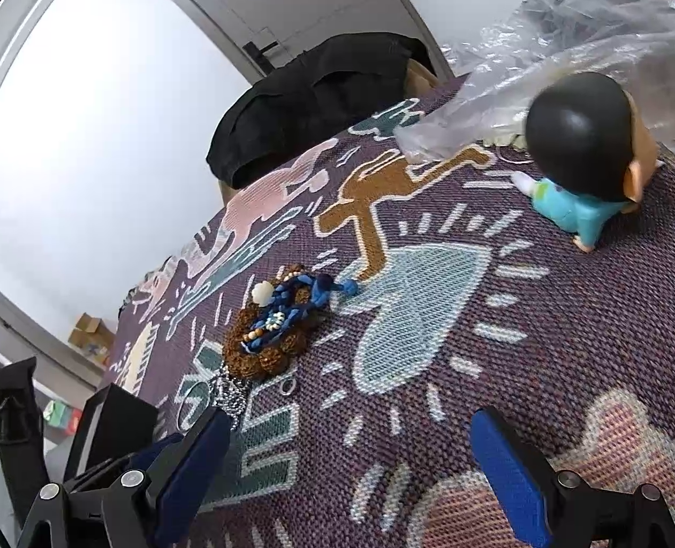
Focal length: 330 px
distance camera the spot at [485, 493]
95 millimetres
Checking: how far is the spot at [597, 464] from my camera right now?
76 millimetres
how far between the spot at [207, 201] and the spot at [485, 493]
1913 millimetres
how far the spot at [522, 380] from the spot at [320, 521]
114 millimetres
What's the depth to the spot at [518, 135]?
194 millimetres
